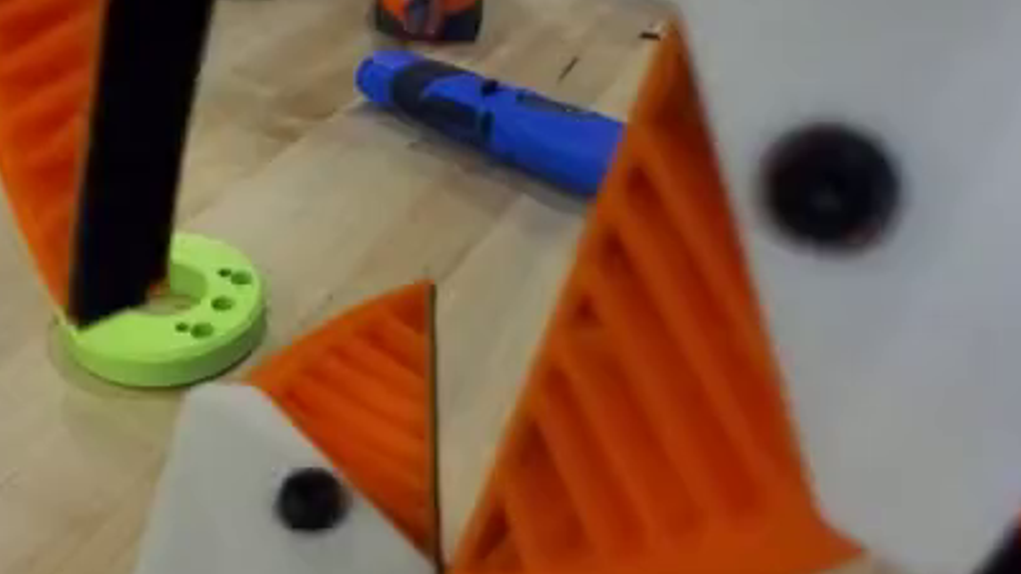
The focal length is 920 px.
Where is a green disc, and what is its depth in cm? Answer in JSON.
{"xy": [171, 341], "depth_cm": 38.3}
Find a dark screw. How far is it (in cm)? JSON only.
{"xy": [313, 499], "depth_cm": 11.0}
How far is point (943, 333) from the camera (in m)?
0.081
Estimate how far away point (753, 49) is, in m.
0.084
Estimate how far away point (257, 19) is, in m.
0.702
